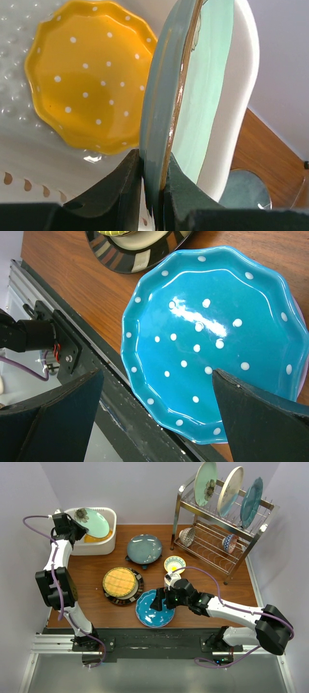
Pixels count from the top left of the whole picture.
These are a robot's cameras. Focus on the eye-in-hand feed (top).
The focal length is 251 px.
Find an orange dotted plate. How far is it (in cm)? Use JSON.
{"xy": [85, 81], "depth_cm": 30.9}
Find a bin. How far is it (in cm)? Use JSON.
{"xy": [242, 87], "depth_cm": 30.2}
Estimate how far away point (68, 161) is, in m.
0.301
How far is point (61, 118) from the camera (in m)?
0.287
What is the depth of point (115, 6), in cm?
32.5
